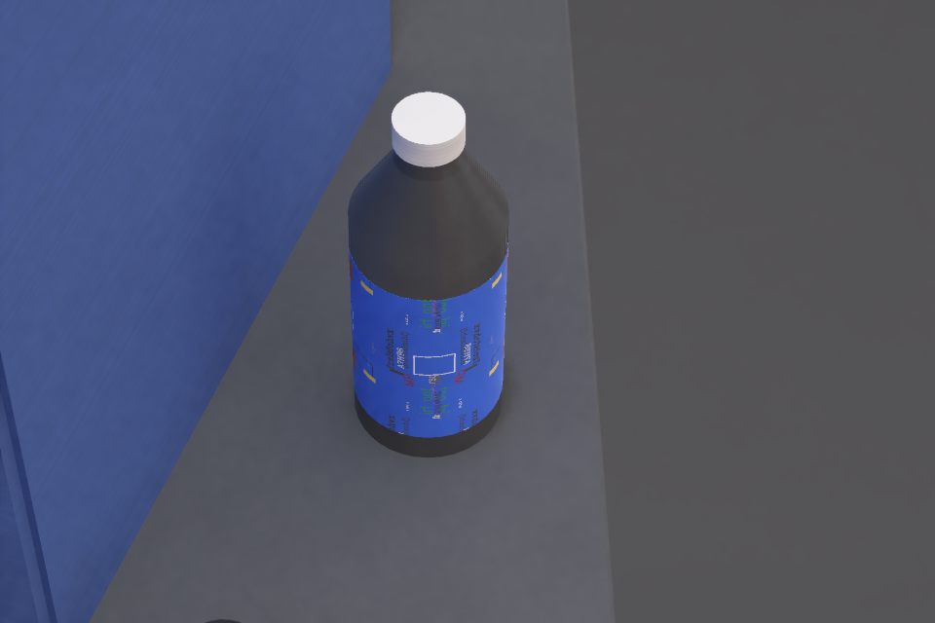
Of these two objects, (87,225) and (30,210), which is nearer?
(30,210)

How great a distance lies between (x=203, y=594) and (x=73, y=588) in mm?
64

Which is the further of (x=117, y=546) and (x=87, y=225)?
(x=117, y=546)

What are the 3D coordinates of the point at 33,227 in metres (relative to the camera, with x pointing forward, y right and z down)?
(0.861, -0.155, -0.030)

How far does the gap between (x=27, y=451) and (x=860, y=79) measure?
1.63m

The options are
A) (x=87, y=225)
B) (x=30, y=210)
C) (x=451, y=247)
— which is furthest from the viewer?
(x=451, y=247)

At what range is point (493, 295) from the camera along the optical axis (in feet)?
3.38

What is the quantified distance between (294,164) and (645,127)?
49.55 inches

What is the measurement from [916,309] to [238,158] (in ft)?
4.17

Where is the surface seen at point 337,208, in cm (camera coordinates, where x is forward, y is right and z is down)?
(119.2, -6.4, -5.1)

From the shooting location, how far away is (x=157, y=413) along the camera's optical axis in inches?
41.17

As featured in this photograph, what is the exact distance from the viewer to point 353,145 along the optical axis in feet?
4.00

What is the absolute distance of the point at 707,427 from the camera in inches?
83.67

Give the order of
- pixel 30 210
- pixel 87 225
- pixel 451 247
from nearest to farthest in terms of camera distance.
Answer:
pixel 30 210 < pixel 87 225 < pixel 451 247

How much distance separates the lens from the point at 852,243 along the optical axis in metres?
2.27

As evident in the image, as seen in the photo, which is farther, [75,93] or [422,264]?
[422,264]

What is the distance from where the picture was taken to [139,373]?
1.01 meters

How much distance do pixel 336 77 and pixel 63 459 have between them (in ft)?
0.95

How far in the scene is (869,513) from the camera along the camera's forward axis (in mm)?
2067

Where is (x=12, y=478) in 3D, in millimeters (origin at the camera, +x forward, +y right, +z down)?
(915, -173, 63)

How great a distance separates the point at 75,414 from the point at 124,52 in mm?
149

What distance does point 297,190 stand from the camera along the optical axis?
1155 millimetres

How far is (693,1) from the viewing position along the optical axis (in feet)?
8.16
